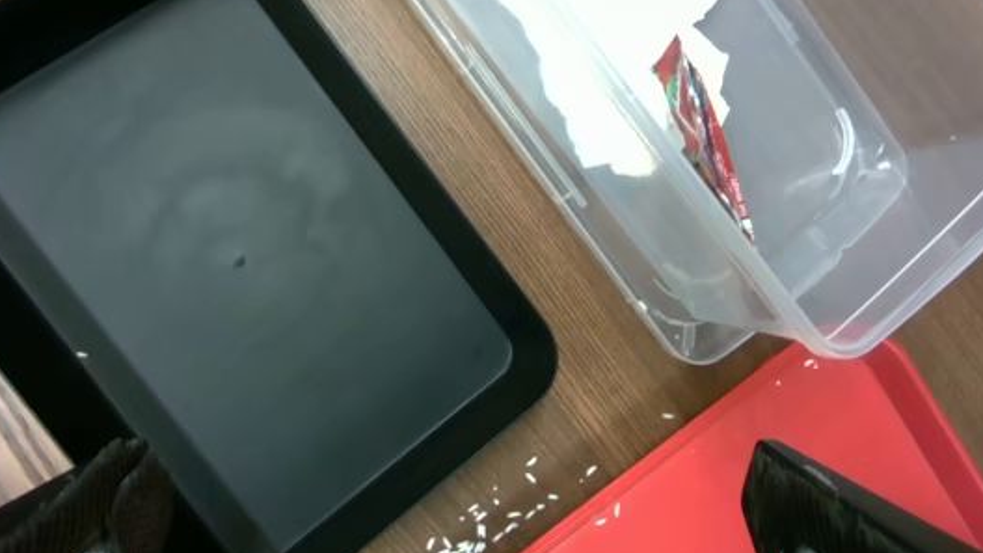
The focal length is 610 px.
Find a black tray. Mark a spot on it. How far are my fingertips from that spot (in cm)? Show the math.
Where the fingertips would meet: at (451, 472), depth ≈ 9.5 cm
Black tray: at (161, 200), depth ≈ 28.5 cm
Ahead = object depth − fingertip depth = 28.5 − 9.5 = 19.0 cm
Right of the fingertips ≈ -13.9 cm
Down from the fingertips ≈ -6.1 cm
Total distance = √(ahead² + right² + down²) = √(19.0² + (-13.9)² + (-6.1)²) = 24.3 cm
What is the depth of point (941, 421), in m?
0.341
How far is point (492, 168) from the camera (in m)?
0.317
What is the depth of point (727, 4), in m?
0.347
